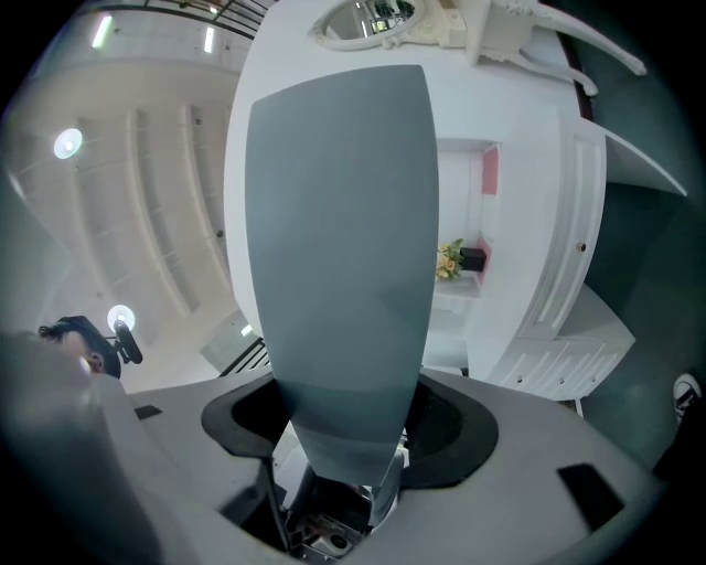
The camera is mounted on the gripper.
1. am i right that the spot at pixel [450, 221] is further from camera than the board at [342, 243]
Yep
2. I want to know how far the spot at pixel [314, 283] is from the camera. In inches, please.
2.7 inches
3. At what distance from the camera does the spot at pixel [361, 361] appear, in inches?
2.9 inches
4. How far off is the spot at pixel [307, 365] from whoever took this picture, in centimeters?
7.8 centimeters
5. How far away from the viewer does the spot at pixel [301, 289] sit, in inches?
2.7 inches
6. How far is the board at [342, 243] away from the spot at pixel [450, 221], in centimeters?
99.6 centimeters
